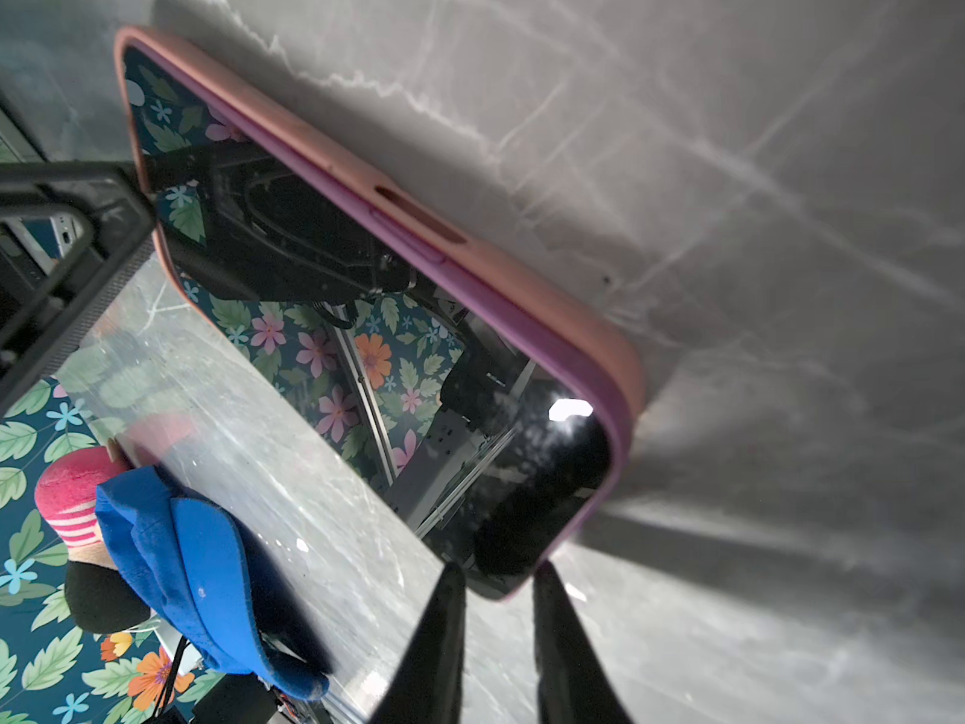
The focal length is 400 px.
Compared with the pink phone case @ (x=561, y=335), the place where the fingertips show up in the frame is lower.
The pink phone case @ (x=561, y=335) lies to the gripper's right.
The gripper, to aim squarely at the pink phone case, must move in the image up.
